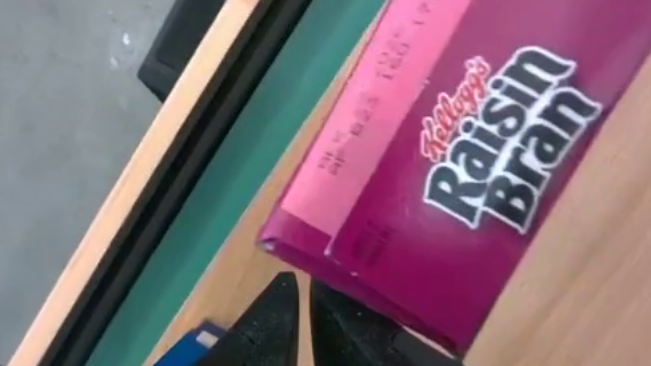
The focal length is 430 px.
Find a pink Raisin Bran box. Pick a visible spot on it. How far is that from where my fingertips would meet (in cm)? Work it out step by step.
Where the fingertips would meet: at (304, 290), depth ≈ 11.0 cm
Pink Raisin Bran box: at (560, 28), depth ≈ 6.5 cm
Forward = object depth - fingertip depth = 6.5 - 11.0 = -4.5 cm
Right of the fingertips ≈ 3.5 cm
Down from the fingertips ≈ -4.7 cm
Straight-line distance = √(forward² + right² + down²) = √((-4.5)² + 3.5² + (-4.7)²) = 7.4 cm
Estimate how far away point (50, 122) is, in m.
1.116
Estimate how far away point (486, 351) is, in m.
0.186
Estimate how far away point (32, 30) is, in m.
1.115
